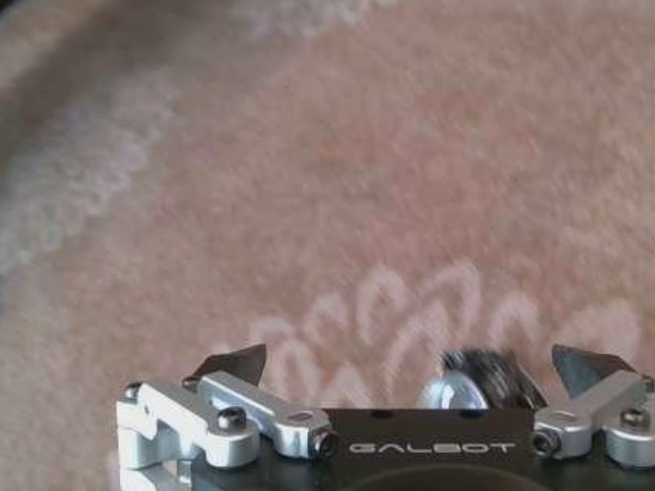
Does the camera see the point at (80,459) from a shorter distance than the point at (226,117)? yes
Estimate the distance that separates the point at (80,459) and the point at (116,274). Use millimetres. 180
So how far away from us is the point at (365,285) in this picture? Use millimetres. 418
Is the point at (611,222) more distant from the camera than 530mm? no
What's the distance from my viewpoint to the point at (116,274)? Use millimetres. 588
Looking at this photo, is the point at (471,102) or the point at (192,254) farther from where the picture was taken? point at (192,254)
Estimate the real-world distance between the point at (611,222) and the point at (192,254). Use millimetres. 351
